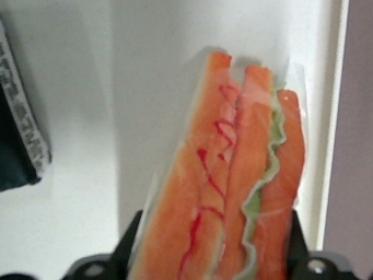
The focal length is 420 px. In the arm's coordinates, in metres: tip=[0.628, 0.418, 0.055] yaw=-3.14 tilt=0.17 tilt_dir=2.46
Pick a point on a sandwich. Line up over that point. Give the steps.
Sandwich: pixel (226, 193)
Where the gripper would land: (220, 227)
Gap right in the image ≈ 0.002 m
Gap up in the image ≈ 0.023 m
Image right, in the arm's axes = (cos(yaw), sin(yaw)) = (cos(-3.14), sin(-3.14)) = (-1.000, -0.002)
Image up, in the arm's axes = (-sin(yaw), cos(yaw)) = (0.002, -1.000)
Move = gap right · image right + gap up · image up = 0.002 · (-1.000, -0.002) + 0.023 · (0.002, -1.000) = (-0.002, -0.023) m
Target = tip + move = (0.628, 0.418) + (-0.002, -0.023) = (0.626, 0.395) m
Distance to move = √((-0.002)² + (-0.023)²) = 0.023 m
Already lined up (within 0.02 m)? 0.023 ≥ 0.02, so no
